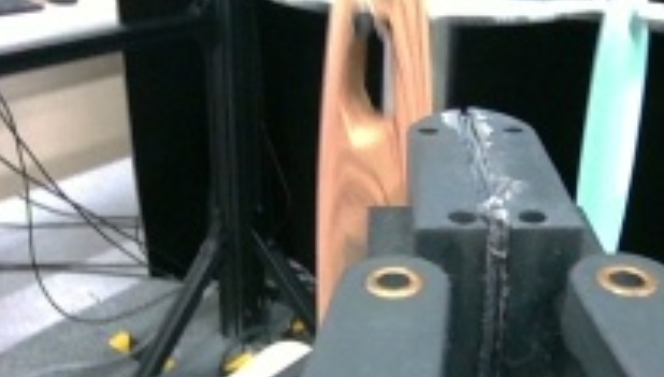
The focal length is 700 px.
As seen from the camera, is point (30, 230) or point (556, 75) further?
point (30, 230)

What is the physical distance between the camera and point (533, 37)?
107.2 cm

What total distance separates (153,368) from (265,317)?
0.281 metres

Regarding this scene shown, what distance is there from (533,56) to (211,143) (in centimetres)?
69.6

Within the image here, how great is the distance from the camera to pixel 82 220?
7.229 ft

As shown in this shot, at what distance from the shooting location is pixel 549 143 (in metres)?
1.120

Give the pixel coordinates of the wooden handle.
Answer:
(365, 136)

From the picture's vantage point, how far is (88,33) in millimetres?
1174

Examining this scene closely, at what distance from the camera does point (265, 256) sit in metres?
1.567

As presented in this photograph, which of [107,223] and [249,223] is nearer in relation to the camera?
[249,223]

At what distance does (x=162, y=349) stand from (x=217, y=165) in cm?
38.8

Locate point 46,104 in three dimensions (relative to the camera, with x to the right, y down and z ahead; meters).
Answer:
(-0.638, -0.194, 1.646)

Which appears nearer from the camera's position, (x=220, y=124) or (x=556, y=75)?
(x=556, y=75)

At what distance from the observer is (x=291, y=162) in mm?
1513

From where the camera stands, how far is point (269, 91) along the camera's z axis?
4.818 ft

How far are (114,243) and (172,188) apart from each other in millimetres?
598

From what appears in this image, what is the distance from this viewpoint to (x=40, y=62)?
44.08 inches

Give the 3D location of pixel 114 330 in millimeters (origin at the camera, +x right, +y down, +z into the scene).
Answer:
(-503, 327, 1747)
